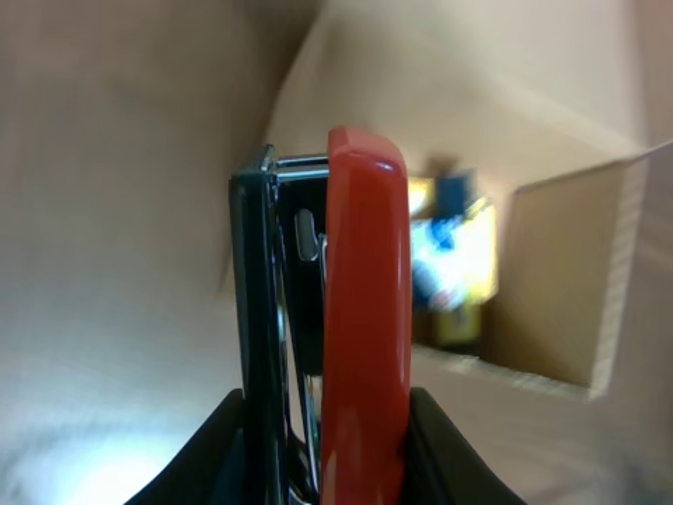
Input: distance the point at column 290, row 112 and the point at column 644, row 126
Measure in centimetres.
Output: About 30.1 centimetres.
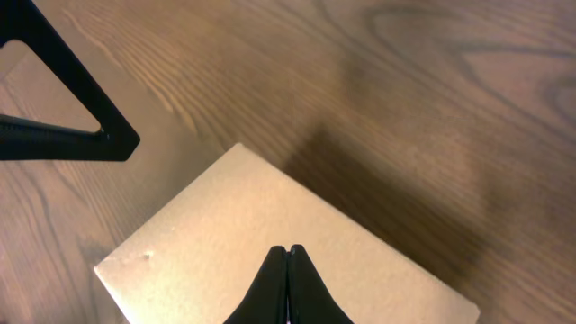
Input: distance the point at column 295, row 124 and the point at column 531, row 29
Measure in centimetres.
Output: About 25.5 centimetres.
